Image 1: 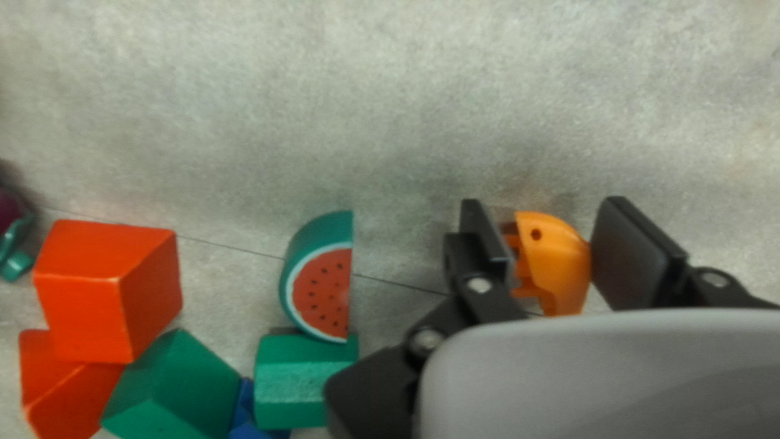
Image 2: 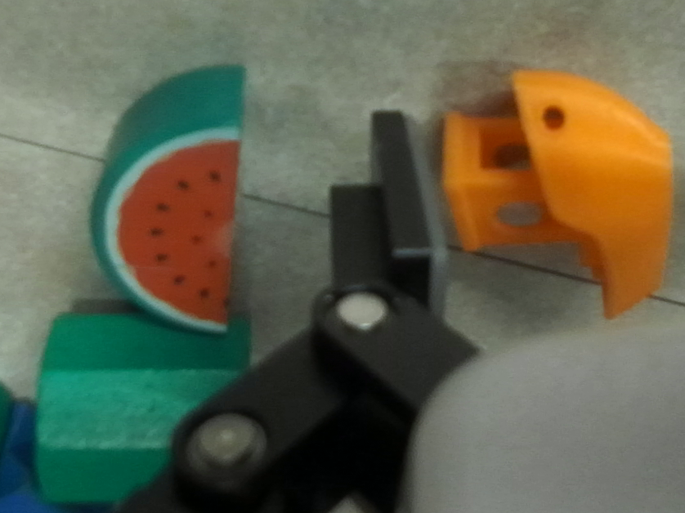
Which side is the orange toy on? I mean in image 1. Left.
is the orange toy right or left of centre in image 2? Right.
